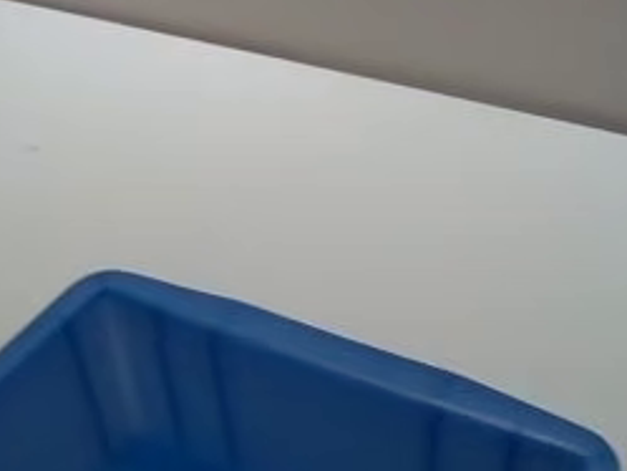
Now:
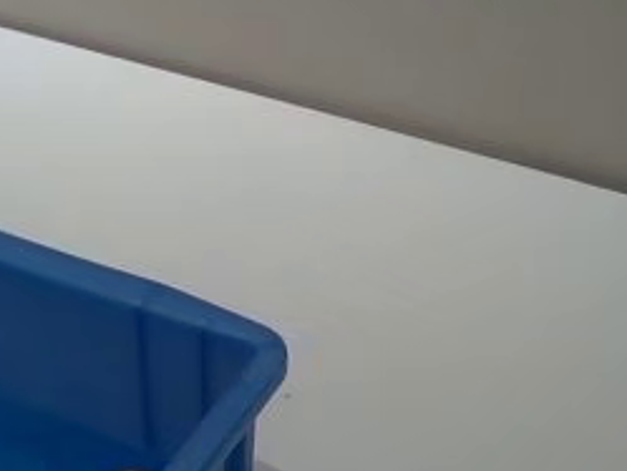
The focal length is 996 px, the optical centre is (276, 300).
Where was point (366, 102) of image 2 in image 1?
[621, 110]
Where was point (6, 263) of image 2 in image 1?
[268, 347]
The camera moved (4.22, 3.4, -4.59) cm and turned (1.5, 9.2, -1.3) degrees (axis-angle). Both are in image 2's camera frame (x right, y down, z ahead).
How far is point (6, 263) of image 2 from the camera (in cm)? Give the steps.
Match in image 1: (268, 347)
Lens distortion: small
Without the rotation = (268, 347) rotated by (-1.5, -9.2, 1.3) degrees = (105, 372)
Parallax in y = 372 − 263 = 109 px
Pixels from centre = 372 − 300 = 72 px
Depth = (focal length × move down − pixels from centre × move ahead) / parallax = (996 × 3.4 − 72 × (-4.59)) / 109 = (3386.4 − (-330.48)) / 109 = 3716.88 / 109 = 34.1 cm
